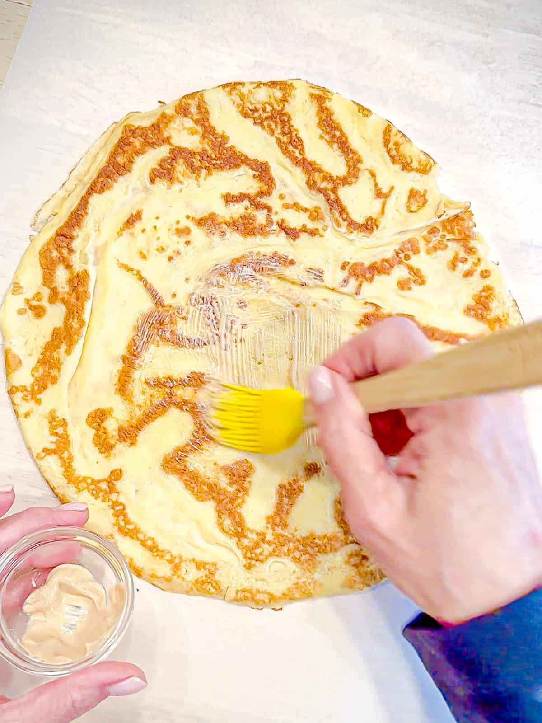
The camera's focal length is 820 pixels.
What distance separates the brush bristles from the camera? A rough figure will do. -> around 14 inches
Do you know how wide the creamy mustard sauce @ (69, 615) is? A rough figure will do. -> around 2 inches
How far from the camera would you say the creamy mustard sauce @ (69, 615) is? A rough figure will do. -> around 14 inches
